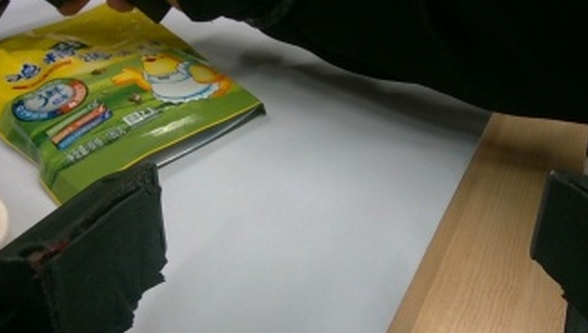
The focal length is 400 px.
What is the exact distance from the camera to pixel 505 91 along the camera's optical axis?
0.219 metres

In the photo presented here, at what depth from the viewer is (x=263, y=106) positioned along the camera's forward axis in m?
0.266

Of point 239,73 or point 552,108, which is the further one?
point 239,73

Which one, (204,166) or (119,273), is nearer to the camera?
(119,273)

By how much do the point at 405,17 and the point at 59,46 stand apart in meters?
0.258

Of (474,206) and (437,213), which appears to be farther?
(474,206)

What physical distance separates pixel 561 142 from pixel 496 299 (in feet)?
0.571

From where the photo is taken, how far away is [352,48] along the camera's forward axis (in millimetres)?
246

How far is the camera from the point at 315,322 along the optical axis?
168 millimetres

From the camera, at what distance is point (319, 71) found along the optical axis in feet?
1.065

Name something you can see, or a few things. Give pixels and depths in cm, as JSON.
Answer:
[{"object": "pouch", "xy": [108, 95], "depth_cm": 24.4}]

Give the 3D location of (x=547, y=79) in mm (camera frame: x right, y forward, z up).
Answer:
(134, 202, 46)

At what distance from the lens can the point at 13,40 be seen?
314 millimetres

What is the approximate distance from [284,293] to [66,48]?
258 millimetres

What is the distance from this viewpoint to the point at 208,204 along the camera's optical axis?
8.40 inches

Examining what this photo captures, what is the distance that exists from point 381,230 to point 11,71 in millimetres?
267

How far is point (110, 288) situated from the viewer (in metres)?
0.070

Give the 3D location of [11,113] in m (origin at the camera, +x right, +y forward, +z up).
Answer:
(-0.163, 0.236, 0.031)
